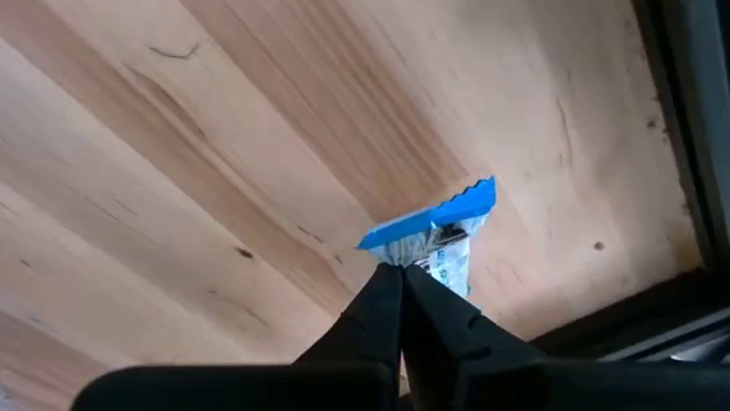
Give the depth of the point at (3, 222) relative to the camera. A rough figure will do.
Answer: Approx. 0.14 m
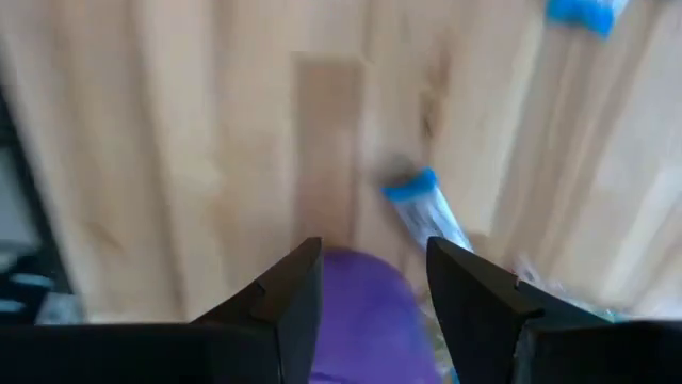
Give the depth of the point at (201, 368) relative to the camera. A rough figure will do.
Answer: Approx. 0.04 m
